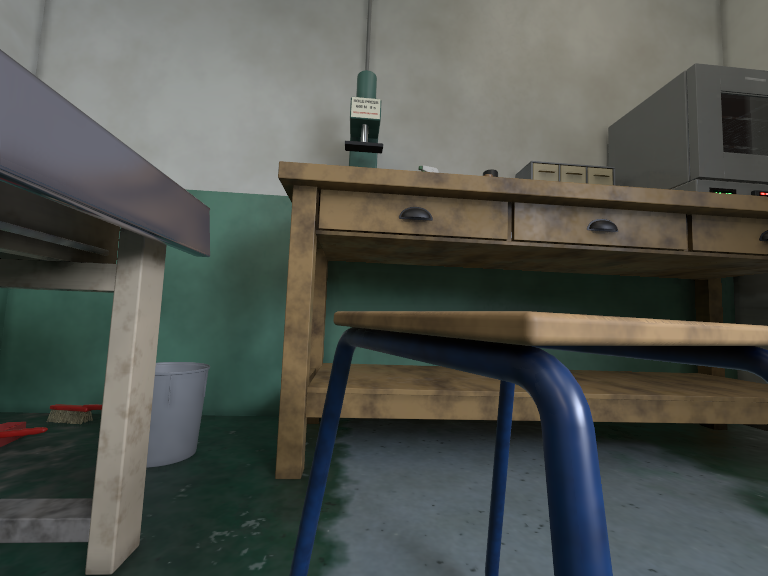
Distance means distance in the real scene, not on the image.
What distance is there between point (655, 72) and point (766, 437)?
72.05 inches

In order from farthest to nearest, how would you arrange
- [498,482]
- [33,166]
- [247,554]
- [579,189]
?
1. [579,189]
2. [247,554]
3. [498,482]
4. [33,166]

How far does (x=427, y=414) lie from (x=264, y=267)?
3.285 ft

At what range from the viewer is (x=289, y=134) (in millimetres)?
1689

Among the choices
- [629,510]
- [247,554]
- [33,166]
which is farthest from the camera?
[629,510]

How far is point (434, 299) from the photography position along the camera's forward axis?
1.681 m

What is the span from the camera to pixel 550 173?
1604 mm

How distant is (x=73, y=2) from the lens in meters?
1.653

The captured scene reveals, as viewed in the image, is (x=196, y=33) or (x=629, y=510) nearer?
(x=629, y=510)

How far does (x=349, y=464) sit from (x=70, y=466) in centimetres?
78.5

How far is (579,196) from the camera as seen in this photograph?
3.514 feet

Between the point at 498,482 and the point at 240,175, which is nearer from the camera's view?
the point at 498,482

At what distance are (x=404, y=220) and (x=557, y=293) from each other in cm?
104.7

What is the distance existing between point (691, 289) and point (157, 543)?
91.53 inches

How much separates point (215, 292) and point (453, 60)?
1614 mm

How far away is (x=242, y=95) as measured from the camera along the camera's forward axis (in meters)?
1.685

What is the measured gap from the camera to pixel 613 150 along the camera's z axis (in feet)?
5.781

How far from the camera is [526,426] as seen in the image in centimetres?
157.2

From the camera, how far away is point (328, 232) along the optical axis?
3.505ft

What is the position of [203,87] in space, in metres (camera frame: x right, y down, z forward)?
(-0.846, -0.940, 1.673)

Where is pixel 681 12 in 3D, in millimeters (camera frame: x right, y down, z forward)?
(1606, -1487, 1927)

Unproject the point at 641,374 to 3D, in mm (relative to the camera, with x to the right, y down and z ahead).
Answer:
(1142, 384, 1583)

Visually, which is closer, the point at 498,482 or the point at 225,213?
the point at 498,482
